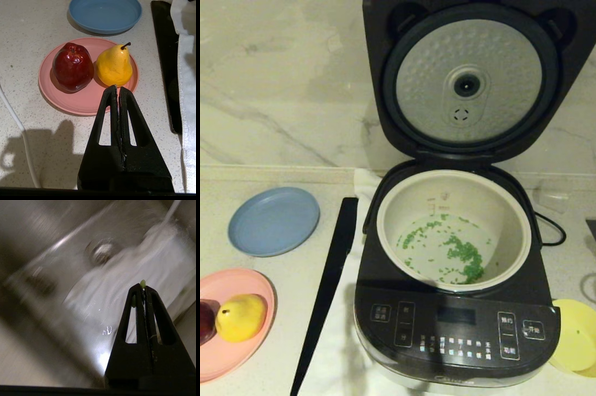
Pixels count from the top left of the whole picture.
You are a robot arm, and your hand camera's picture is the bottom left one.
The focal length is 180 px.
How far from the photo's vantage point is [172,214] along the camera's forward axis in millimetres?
513

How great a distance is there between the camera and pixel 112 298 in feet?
1.538

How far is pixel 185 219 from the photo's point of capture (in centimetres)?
49.4

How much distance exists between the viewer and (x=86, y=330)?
1.525ft

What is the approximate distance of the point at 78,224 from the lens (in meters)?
0.483

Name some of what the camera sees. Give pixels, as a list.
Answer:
- steel sink (33,254)

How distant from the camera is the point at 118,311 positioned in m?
0.463

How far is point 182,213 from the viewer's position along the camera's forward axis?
0.493 m
